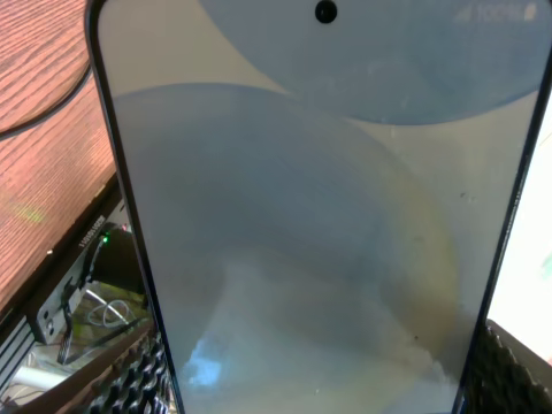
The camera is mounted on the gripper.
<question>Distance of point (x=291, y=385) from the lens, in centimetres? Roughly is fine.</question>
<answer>10</answer>
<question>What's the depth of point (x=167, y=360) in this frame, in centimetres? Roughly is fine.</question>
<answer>10</answer>
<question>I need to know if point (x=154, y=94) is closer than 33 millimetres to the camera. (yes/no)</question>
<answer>no</answer>
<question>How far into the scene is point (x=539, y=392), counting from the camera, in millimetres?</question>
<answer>59</answer>
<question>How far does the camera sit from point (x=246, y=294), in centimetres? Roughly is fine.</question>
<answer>9</answer>
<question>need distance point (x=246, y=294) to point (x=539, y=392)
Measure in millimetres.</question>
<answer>58</answer>
